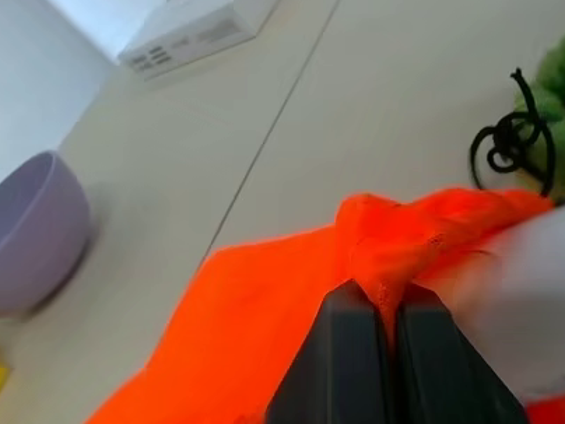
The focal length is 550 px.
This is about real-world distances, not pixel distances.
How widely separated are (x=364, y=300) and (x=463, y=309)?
0.070 feet

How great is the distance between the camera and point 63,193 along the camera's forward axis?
1.318 ft

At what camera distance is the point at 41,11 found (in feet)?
3.01

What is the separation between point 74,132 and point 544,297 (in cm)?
65.6

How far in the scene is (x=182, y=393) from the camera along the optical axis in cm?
21.4

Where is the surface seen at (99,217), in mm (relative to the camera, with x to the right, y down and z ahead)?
(-146, 5, 455)

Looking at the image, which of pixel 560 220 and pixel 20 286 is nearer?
pixel 560 220

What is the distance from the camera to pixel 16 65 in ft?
2.92

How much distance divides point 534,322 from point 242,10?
0.44 metres

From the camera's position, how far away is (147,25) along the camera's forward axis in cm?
60.6

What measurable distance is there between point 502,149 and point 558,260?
10.2 cm

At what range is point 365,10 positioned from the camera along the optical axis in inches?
14.93

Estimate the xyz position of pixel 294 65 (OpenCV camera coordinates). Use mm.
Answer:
(9, -102, 397)

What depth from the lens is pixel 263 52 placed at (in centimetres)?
45.1

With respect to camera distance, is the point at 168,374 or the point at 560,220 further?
the point at 168,374

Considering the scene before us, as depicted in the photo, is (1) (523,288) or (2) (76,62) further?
(2) (76,62)

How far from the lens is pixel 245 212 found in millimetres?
313

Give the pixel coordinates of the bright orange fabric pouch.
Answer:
[241, 384]
